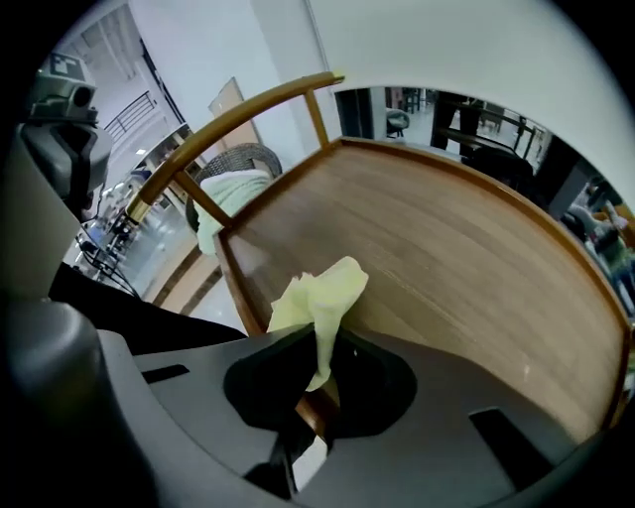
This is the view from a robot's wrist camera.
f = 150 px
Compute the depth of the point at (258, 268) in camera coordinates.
roughly 16.2 centimetres
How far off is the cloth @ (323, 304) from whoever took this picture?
roughly 10.4 centimetres
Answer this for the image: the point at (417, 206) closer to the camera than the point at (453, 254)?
no
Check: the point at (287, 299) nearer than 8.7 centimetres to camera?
no
